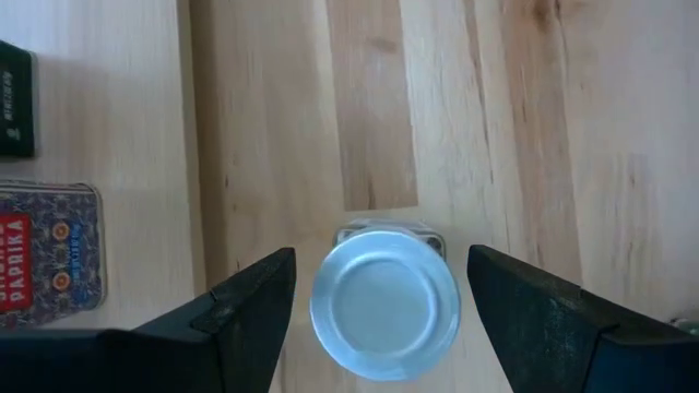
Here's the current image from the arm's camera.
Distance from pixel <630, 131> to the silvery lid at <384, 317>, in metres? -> roughly 0.182 metres
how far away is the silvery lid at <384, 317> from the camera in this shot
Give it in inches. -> 4.1 inches, roughly.
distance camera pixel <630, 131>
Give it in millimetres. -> It's about 192 millimetres away.
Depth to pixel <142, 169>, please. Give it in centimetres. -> The camera is 17.7 centimetres from pixel <142, 169>.
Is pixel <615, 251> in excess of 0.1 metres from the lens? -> Yes
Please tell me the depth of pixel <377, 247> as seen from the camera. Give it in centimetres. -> 10.5 centimetres from the camera.
